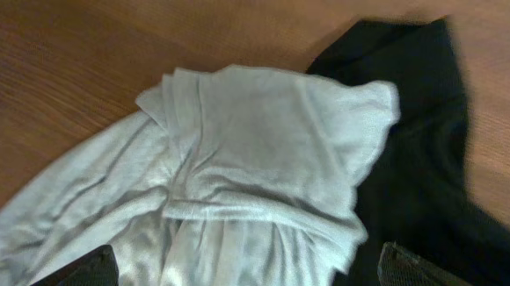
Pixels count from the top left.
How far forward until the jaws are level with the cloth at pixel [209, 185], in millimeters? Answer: Something like 80 millimetres.
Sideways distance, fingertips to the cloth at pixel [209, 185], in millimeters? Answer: Around 24 millimetres to the left.
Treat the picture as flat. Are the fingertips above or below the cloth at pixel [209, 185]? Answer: In the picture, the fingertips are below the cloth at pixel [209, 185].
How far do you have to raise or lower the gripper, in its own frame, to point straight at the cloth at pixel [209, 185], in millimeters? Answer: It's 20 millimetres down in the gripper's frame.
